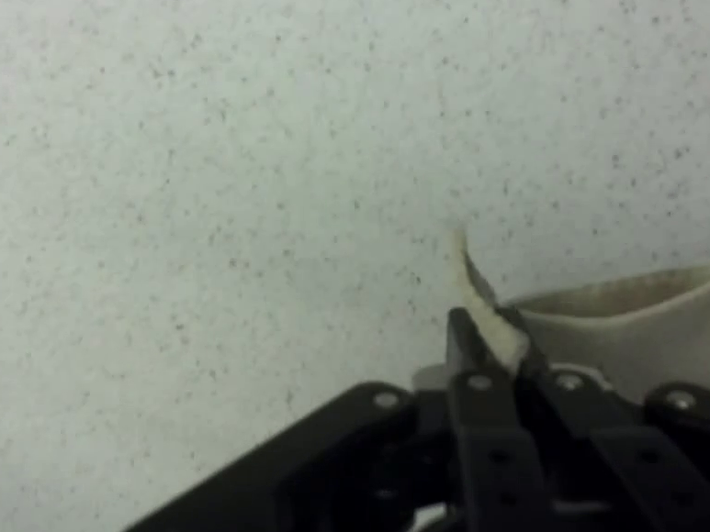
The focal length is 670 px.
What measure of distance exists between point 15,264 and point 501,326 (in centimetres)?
20.4

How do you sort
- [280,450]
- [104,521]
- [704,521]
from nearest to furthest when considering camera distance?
[704,521] → [280,450] → [104,521]

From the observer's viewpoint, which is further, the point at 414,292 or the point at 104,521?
the point at 104,521

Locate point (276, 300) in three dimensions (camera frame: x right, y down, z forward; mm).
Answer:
(-29, 13, 246)

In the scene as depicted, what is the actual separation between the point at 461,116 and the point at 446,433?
0.395 ft

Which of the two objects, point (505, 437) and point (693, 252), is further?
point (693, 252)

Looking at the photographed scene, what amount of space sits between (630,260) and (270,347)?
12.9cm

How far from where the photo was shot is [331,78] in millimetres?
217

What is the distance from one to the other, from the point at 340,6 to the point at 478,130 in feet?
0.190

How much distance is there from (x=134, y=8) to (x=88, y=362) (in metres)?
0.138

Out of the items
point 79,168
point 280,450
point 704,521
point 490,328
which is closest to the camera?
point 704,521

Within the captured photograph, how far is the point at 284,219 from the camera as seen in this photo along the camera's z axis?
0.235 meters

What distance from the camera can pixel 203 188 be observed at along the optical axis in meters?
0.239

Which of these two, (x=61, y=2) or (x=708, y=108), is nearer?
(x=708, y=108)

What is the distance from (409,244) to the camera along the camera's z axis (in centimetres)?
22.8

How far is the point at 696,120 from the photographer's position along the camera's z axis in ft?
0.643

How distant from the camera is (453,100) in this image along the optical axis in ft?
0.690

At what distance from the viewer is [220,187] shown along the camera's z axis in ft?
0.779

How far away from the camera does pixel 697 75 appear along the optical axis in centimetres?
19.3

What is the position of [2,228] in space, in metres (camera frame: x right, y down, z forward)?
(-0.138, -0.015, 0.265)

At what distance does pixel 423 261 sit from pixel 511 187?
3.8cm

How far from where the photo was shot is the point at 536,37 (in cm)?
19.9

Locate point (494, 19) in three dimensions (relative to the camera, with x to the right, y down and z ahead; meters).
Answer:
(0.042, -0.074, 0.201)
